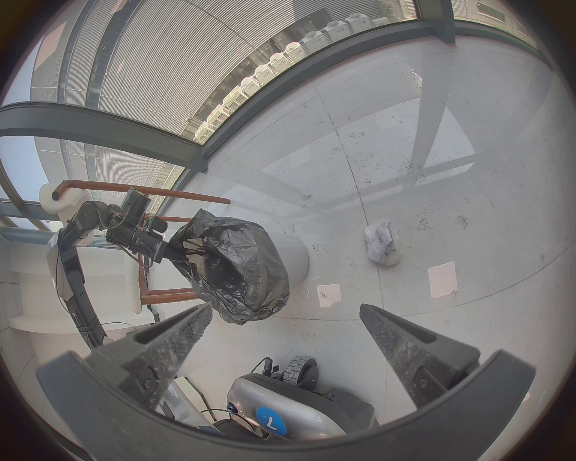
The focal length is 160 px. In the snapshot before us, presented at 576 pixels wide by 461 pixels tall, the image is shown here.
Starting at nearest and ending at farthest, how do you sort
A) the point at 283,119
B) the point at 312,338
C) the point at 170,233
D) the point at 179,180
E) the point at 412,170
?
the point at 412,170
the point at 312,338
the point at 283,119
the point at 179,180
the point at 170,233

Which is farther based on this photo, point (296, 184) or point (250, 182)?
point (250, 182)

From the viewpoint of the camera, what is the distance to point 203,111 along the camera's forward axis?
26.25 inches

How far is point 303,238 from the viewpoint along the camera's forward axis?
50.6 cm

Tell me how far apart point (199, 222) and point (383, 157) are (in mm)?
497

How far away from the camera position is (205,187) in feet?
3.024

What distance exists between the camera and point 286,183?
1.819ft

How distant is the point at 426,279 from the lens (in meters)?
0.300

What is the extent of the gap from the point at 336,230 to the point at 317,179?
0.177 metres

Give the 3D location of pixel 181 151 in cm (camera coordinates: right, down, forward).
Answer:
(-65.0, -49.6, 77.3)

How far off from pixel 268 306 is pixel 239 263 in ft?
0.331

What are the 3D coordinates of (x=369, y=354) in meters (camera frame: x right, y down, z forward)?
(0.242, 0.361, 0.353)

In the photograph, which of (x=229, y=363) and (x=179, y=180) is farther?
(x=179, y=180)

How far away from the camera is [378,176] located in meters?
0.381

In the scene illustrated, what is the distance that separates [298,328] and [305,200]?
446 millimetres

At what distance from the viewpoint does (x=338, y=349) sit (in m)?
0.408

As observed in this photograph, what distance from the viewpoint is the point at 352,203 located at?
1.384ft

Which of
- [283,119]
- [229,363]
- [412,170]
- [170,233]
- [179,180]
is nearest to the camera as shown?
[412,170]

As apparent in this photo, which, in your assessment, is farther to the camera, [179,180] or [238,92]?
[179,180]

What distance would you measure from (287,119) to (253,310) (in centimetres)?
69.7

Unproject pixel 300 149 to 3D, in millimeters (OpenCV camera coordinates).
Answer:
(48, -305, 527)

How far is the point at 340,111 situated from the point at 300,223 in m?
0.422

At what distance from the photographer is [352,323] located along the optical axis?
39.7 cm
